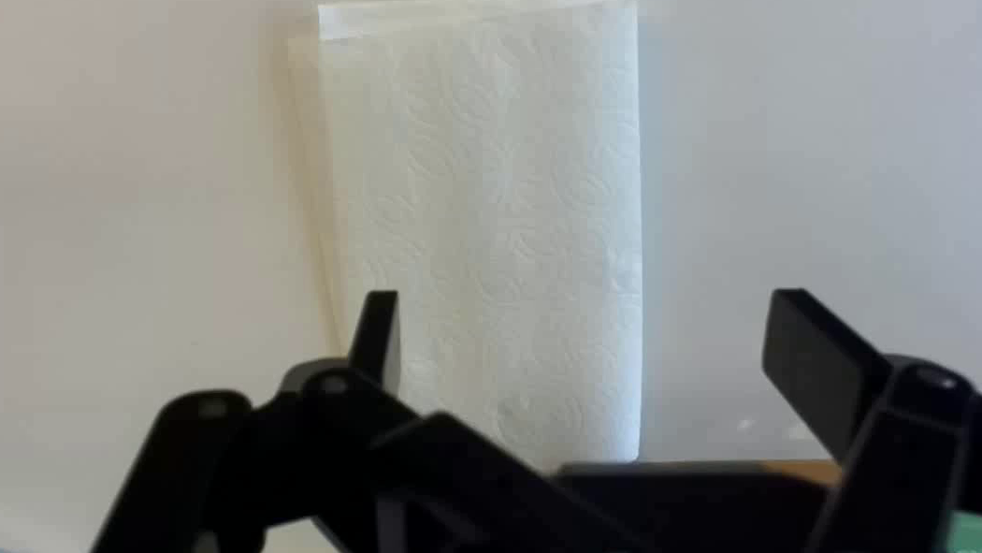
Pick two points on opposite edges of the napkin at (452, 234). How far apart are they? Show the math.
Physical size: about 17.9 cm
Edges: (319, 239), (640, 229)
Apparent size = sqrt((640 - 319)^2 + (239 - 229)^2) = 321 px
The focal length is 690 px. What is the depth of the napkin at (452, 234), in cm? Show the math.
Distance from the camera = focal length * physical size / apparent size = 690 * 17.9 / 321 = 38.5 cm
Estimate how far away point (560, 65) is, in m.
0.35
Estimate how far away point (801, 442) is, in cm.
44.5
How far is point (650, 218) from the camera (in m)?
0.39
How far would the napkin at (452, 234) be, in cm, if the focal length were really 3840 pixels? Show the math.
Distance from the camera = focal length * physical size / apparent size = 3840 * 17.9 / 321 = 214.1 cm
